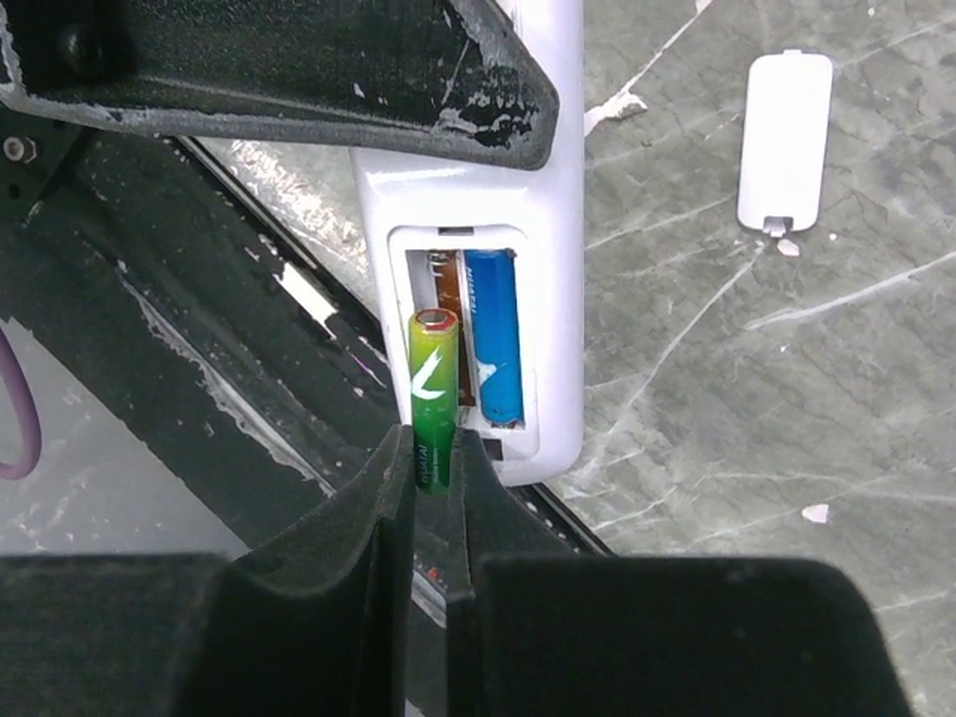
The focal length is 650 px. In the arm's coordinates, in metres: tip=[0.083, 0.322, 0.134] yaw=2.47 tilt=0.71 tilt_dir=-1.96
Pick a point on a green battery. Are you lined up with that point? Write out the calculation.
Green battery: pixel (432, 324)
Going straight down, the gripper lands at: (516, 345)
Error right in the image ≈ 0.004 m
Error up in the image ≈ 0.027 m
Image right, in the arm's axes = (cos(yaw), sin(yaw)) = (cos(2.47), sin(2.47)) = (-0.783, 0.622)
Image up, in the arm's axes = (-sin(yaw), cos(yaw)) = (-0.622, -0.783)
Move = error right × image right + error up × image up = 0.004 × (-0.783, 0.622) + 0.027 × (-0.622, -0.783) = (-0.020, -0.019) m
New position = tip + move = (0.083, 0.322) + (-0.020, -0.019) = (0.063, 0.303) m
Distance to move = √((-0.020)² + (-0.019)²) = 0.028 m
Lined up (within 0.02 m)? 0.028 ≥ 0.02, so no
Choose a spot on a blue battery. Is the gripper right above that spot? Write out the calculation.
Blue battery: pixel (489, 265)
Going straight down, the gripper lands at: (516, 345)
Error right in the image ≈ 0.016 m (as if seen from straight overhead; perspective puts the point's pixel left of the landing spot)
Error up in the image ≈ 0.039 m
Image right, in the arm's axes = (cos(yaw), sin(yaw)) = (cos(2.47), sin(2.47)) = (-0.783, 0.622)
Image up, in the arm's axes = (-sin(yaw), cos(yaw)) = (-0.622, -0.783)
Move = error right × image right + error up × image up = 0.016 × (-0.783, 0.622) + 0.039 × (-0.622, -0.783) = (-0.037, -0.021) m
New position = tip + move = (0.083, 0.322) + (-0.037, -0.021) = (0.046, 0.301) m
Distance to move = √((-0.037)² + (-0.021)²) = 0.043 m
Lined up (within 0.02 m)? 0.043 ≥ 0.02, so no
